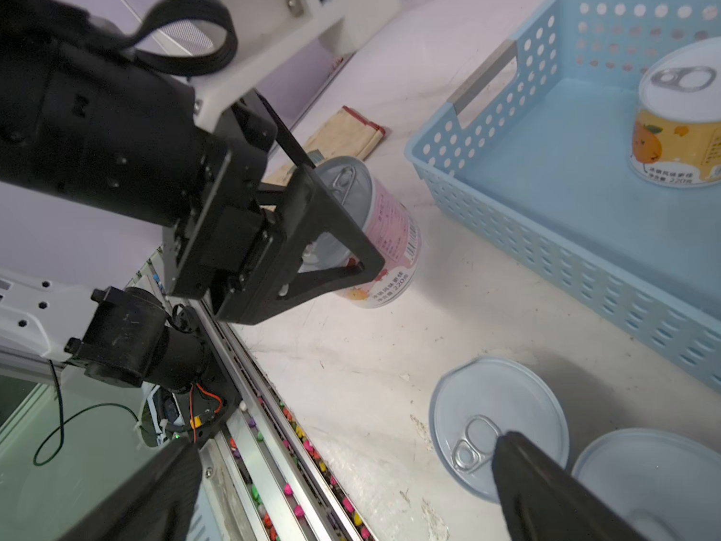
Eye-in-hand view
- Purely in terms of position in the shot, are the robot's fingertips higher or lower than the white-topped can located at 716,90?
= lower
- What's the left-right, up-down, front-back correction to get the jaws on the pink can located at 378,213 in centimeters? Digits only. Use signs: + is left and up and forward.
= [-1.8, +3.3, +11.0]
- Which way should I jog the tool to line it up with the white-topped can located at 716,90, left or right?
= right
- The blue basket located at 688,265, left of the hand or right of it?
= right
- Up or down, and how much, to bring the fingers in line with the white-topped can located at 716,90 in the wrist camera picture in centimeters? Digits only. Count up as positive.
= +9.1
